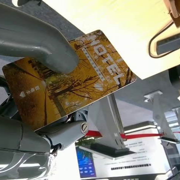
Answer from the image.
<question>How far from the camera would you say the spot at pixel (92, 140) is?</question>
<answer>around 1524 mm</answer>
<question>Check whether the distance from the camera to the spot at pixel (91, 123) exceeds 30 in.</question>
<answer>yep</answer>
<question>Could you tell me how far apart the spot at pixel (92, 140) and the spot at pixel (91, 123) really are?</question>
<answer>around 182 mm</answer>
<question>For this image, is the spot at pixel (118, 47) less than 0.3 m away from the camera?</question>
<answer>nope</answer>
